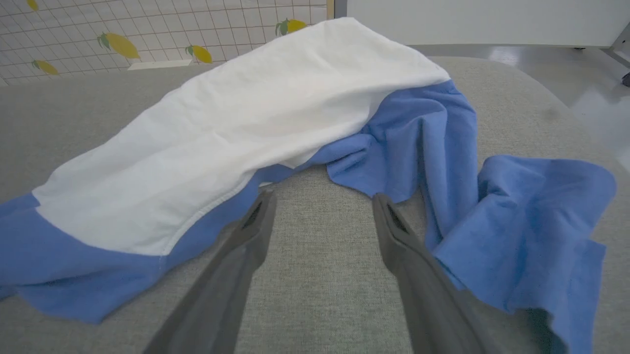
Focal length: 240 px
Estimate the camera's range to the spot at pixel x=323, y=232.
168 millimetres
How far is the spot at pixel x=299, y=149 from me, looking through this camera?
172 millimetres
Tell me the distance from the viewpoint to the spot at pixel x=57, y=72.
820 millimetres
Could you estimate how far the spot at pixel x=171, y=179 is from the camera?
159 millimetres
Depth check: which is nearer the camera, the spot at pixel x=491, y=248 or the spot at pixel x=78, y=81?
the spot at pixel x=491, y=248
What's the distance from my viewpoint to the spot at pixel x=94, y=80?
322 millimetres
